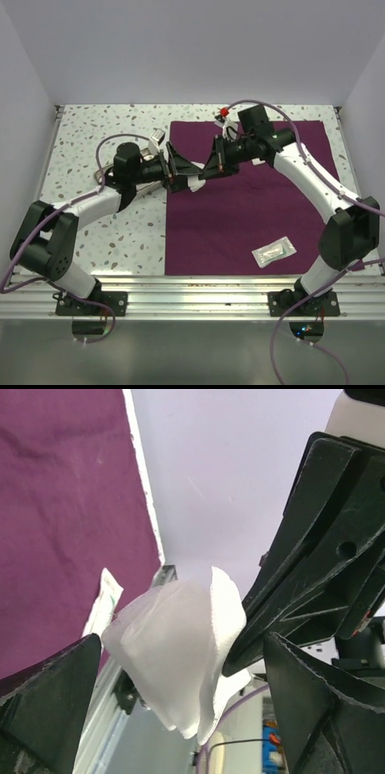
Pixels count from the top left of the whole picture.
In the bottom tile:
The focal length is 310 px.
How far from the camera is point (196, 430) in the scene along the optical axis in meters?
0.64

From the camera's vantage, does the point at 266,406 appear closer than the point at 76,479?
No

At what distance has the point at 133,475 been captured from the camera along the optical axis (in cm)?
59.1

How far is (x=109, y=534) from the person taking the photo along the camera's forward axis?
0.49 metres

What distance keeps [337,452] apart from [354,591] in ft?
0.24

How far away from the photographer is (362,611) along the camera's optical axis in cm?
17.0

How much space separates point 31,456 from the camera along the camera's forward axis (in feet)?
1.09

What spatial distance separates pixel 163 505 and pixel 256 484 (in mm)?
215

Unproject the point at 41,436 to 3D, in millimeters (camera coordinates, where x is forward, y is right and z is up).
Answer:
(348, -168, 160)

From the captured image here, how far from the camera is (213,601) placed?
12.7cm

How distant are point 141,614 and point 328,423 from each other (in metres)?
0.14

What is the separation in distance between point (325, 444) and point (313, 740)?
13.2cm

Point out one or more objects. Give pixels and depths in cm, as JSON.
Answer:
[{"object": "gauze", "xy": [177, 654], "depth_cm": 13.3}]

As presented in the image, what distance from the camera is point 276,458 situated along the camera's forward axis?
0.64 metres

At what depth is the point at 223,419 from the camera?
2.035 feet

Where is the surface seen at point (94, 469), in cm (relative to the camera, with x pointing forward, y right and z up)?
(45.6, -14.2, 16.2)

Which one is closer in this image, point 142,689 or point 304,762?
point 304,762

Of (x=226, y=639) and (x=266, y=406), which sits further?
(x=266, y=406)
